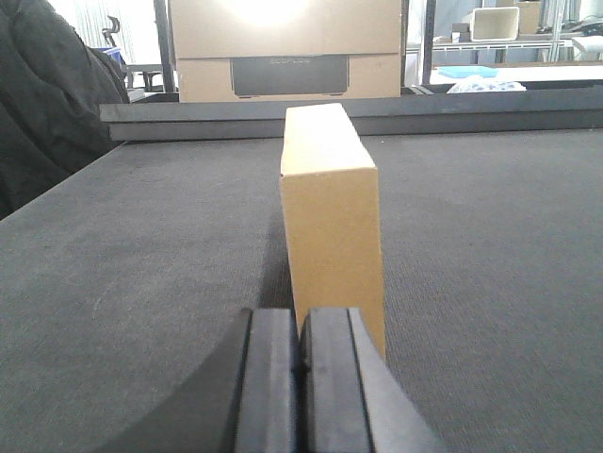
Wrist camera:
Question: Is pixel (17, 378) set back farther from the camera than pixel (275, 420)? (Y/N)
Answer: Y

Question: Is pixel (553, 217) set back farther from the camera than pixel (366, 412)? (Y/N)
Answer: Y

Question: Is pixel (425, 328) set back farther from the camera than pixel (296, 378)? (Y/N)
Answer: Y

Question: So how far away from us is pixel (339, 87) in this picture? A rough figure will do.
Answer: 97 cm

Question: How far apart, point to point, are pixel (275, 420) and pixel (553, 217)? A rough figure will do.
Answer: 57 cm

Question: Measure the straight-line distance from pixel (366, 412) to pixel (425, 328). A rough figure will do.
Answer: 31 cm

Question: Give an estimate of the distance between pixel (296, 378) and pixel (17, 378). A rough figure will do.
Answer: 32 cm

